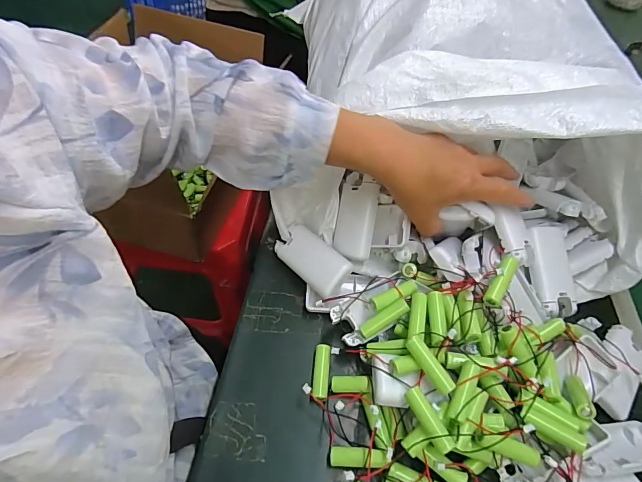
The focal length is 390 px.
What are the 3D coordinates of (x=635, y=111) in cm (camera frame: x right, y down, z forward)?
(27.3, -11.2, 33.2)

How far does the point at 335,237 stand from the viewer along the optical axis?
0.420 m

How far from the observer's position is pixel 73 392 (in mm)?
208

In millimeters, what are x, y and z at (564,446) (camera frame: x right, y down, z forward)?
(191, 161, 301)

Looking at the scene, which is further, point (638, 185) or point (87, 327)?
point (638, 185)

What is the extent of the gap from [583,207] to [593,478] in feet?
0.854

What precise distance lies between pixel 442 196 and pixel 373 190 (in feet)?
0.255

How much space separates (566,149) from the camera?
20.01 inches

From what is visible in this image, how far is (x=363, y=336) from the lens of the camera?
0.360m

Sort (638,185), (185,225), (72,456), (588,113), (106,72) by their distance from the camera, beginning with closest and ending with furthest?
(72,456), (106,72), (588,113), (638,185), (185,225)

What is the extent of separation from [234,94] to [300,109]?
5.5 centimetres

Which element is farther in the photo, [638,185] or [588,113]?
[638,185]

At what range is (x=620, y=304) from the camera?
0.407 m

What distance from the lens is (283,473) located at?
0.318 m

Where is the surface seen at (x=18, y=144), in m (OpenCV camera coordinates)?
(-0.140, -0.045, 0.186)

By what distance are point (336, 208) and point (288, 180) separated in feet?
0.273

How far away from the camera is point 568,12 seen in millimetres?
412

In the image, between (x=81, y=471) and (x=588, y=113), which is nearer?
(x=81, y=471)

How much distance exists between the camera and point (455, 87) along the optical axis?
0.362 meters

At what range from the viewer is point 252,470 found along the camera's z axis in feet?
1.041

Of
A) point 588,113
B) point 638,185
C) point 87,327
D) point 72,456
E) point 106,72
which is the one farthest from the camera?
point 638,185

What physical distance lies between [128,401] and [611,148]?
1.658ft

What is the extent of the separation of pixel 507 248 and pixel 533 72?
16.6cm
